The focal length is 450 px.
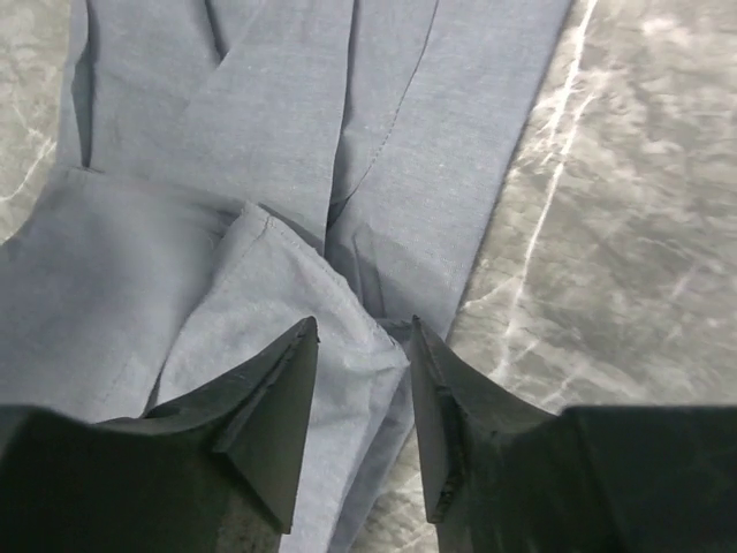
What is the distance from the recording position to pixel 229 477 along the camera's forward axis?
0.07 m

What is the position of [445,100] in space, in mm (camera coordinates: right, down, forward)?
(32, -82, 214)

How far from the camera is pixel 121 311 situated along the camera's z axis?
24.8 centimetres

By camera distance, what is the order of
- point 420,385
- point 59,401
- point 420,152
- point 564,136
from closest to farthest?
point 420,385, point 564,136, point 420,152, point 59,401

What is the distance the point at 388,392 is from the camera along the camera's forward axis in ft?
0.69

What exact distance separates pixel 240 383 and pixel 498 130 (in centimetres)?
16.9

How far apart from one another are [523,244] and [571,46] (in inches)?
3.47

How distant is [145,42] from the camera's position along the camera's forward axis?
10.25 inches

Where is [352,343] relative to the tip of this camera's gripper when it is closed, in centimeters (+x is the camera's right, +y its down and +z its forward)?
(-0.6, 1.4, 5.9)

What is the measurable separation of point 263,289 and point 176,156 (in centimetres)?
10.9

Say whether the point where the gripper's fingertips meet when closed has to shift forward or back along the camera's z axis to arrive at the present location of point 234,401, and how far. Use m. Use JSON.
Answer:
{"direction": "back", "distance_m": 0.068}

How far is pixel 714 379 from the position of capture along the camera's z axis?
0.20 metres

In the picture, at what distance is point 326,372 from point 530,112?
15.3 centimetres

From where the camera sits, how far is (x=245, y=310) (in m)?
0.22

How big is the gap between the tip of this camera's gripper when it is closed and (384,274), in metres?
0.09

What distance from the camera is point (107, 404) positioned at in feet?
0.79

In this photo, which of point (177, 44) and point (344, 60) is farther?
point (177, 44)

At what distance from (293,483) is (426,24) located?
0.20m

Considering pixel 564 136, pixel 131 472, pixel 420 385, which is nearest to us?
pixel 131 472

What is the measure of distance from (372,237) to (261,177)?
7.2 cm

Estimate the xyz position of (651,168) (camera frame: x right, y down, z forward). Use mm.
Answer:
(117, -45, 192)

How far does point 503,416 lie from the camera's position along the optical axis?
0.07m

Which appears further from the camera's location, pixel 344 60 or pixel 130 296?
pixel 130 296

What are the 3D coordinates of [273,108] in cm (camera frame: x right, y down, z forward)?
(-5.6, -8.9, 24.2)

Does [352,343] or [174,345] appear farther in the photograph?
[174,345]

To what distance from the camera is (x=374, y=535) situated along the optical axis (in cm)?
26.1

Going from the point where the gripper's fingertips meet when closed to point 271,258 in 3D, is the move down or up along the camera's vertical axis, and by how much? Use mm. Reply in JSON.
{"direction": "up", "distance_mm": 26}
